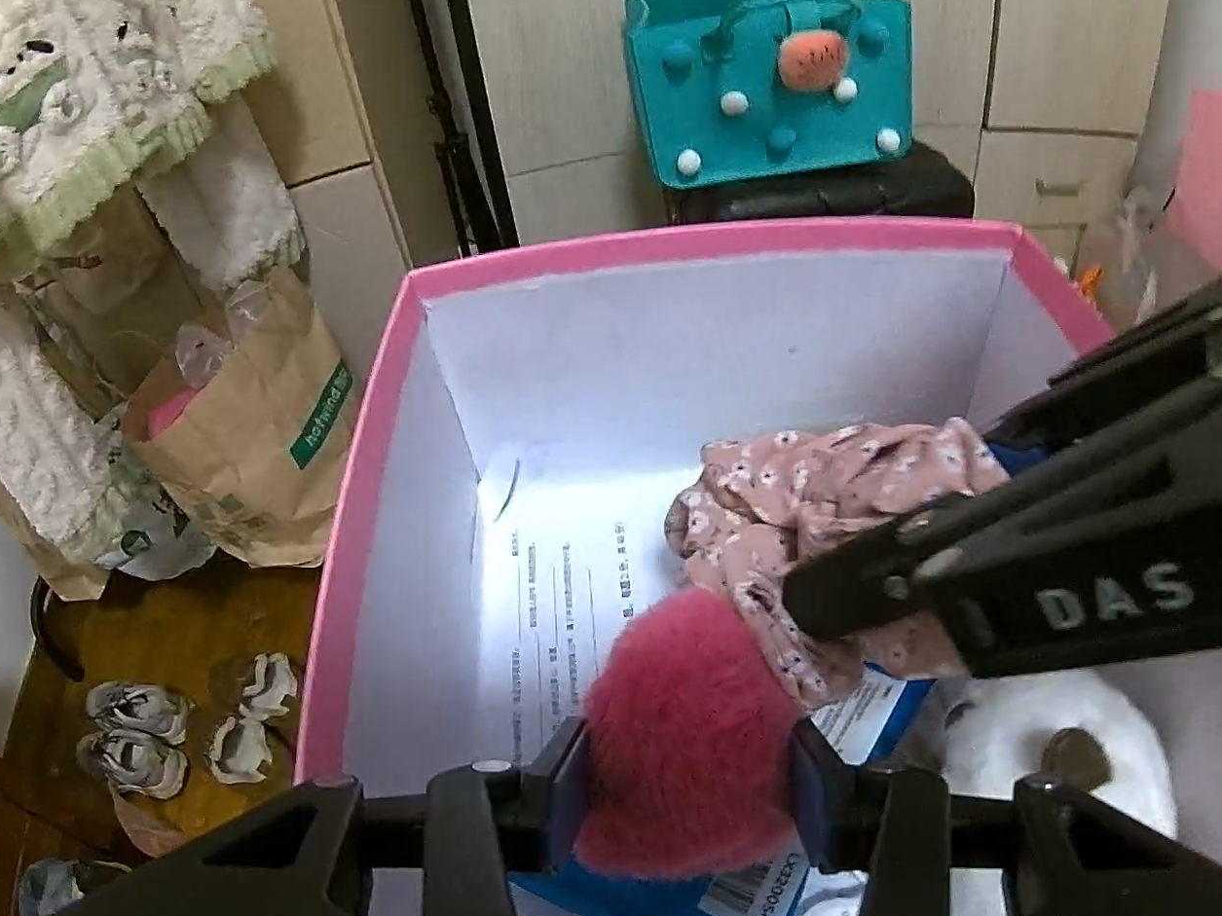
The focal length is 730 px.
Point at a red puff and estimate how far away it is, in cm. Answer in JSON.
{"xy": [691, 717], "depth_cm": 13.5}
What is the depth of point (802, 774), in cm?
12.4
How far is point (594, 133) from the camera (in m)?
0.765
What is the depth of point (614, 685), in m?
0.143
